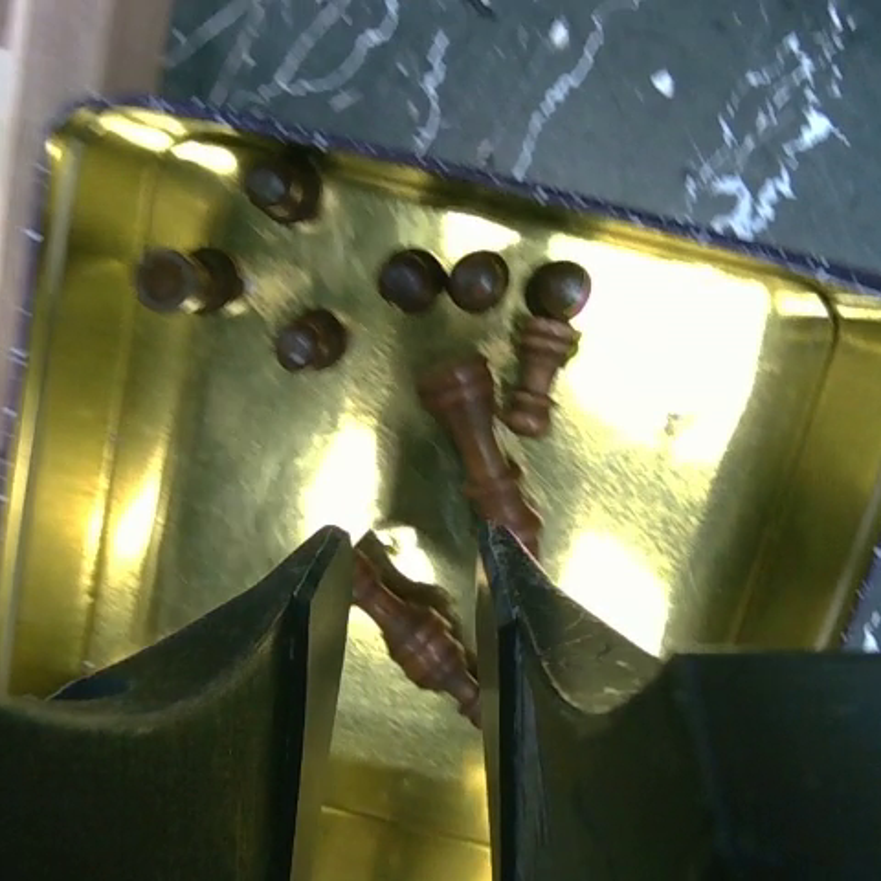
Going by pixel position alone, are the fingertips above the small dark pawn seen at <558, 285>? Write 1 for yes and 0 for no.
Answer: 0.
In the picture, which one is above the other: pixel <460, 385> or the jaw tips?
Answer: Pixel <460, 385> appears above the jaw tips in the picture.
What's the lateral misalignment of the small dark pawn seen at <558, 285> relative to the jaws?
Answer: That's 3.1 cm to the right.
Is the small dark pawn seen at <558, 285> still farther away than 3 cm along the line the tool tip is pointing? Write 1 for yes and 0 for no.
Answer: 1
